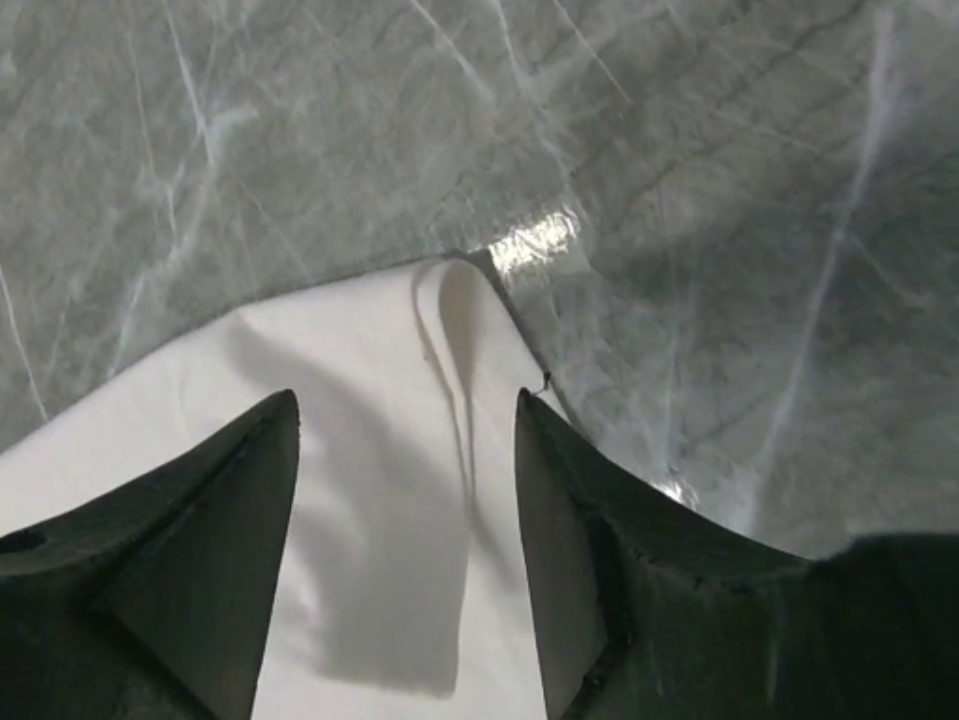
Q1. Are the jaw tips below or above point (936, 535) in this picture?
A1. Above.

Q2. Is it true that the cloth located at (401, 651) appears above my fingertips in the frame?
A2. No.

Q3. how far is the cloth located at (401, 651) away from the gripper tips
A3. 9.6 centimetres.

